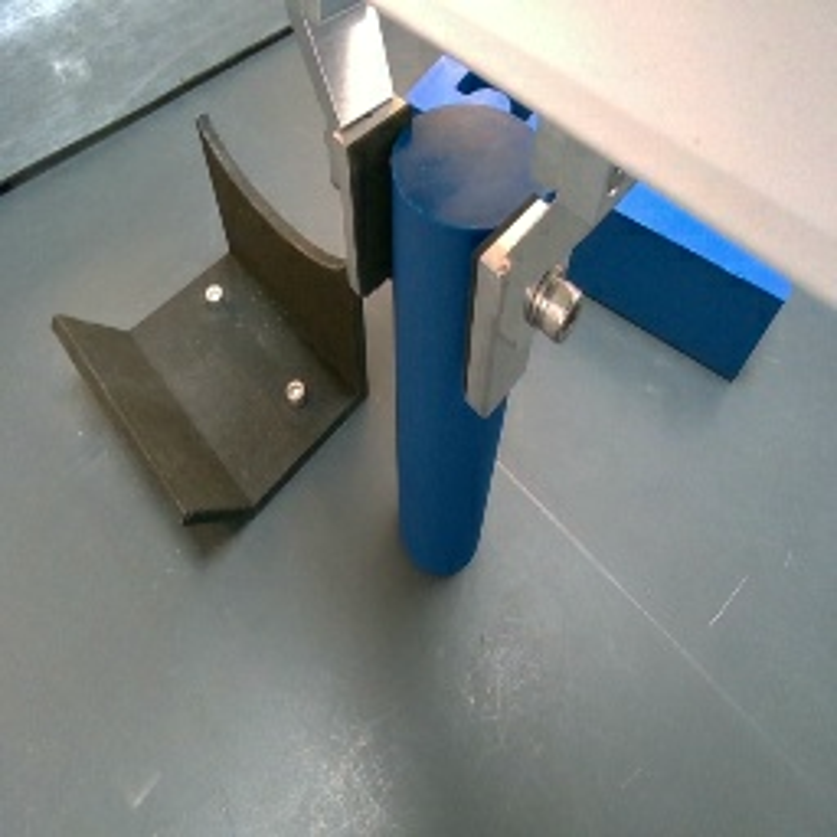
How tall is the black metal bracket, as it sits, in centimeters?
Approximately 6.0 cm.
